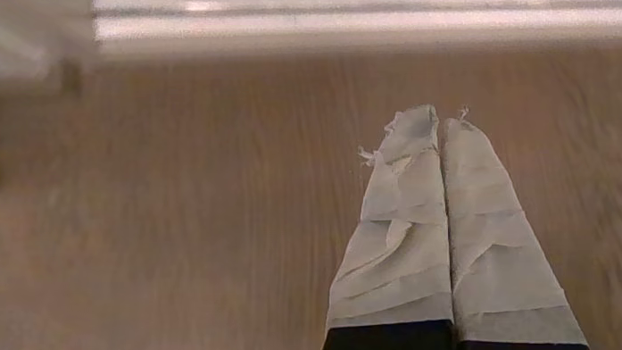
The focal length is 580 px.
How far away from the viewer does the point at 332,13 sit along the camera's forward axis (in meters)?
0.55

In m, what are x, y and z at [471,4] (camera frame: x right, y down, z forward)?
(0.163, -0.173, 0.570)

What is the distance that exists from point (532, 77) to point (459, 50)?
0.308ft

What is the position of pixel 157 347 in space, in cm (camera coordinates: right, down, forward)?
(-14.6, 16.7, 59.3)

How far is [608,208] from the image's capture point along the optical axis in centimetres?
64.9

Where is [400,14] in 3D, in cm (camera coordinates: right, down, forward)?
(8.8, -15.7, 56.1)

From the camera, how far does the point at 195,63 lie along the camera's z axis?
59.5cm

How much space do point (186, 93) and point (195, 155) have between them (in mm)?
63

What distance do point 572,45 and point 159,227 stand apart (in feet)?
1.62

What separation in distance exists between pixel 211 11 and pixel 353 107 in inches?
6.83

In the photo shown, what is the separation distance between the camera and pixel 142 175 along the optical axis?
59.4cm

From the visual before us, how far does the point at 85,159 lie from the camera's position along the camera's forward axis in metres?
0.59

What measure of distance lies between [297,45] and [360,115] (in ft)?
0.33

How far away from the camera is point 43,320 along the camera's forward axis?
0.58 meters

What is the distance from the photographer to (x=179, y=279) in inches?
23.46

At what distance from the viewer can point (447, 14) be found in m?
0.57

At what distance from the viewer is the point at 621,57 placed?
652mm

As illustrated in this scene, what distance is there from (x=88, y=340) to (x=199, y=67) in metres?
0.28
